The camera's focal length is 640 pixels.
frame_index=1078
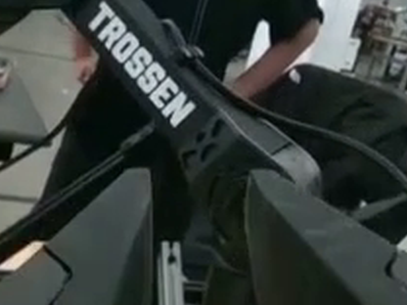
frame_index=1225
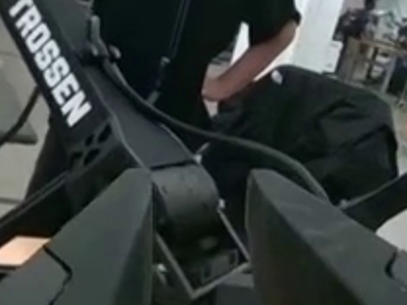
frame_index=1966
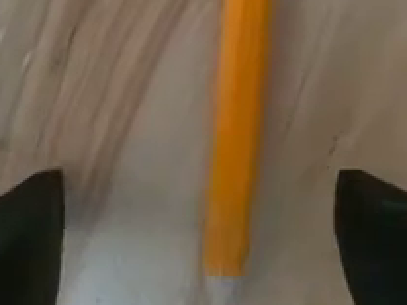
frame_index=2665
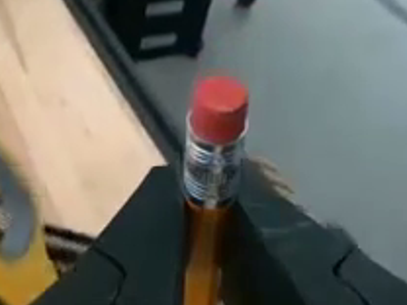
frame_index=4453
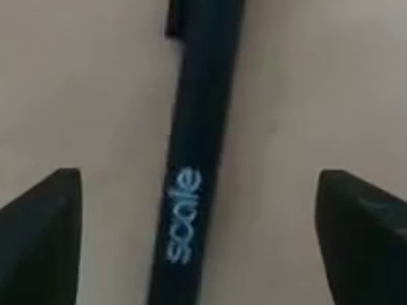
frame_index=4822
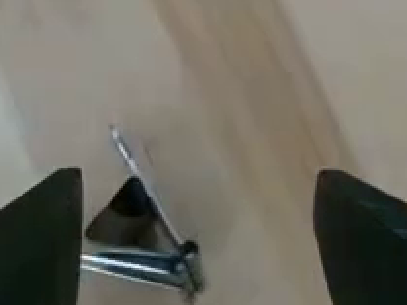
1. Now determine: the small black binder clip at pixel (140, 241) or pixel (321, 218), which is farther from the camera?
The small black binder clip at pixel (140, 241).
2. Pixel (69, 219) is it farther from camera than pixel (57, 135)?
No.
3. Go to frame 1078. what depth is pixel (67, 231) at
8.0 centimetres.
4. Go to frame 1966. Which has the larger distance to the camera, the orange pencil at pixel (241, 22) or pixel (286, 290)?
Pixel (286, 290).
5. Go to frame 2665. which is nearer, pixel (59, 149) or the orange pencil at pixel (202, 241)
The orange pencil at pixel (202, 241).
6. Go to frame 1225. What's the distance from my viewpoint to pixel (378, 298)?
6.7 centimetres.
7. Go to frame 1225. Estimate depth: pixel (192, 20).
62.3 centimetres.
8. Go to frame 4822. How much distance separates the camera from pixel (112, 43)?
15.2 centimetres.
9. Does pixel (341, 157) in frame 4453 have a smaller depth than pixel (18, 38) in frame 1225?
Yes.
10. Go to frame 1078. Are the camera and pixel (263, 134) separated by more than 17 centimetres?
Yes.
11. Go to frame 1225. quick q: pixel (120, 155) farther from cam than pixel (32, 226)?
No.
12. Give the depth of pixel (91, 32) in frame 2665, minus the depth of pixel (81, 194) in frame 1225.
6.2 centimetres.
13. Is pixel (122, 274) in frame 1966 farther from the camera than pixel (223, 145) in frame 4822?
No.
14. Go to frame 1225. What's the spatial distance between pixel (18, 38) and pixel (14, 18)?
1.3 centimetres.
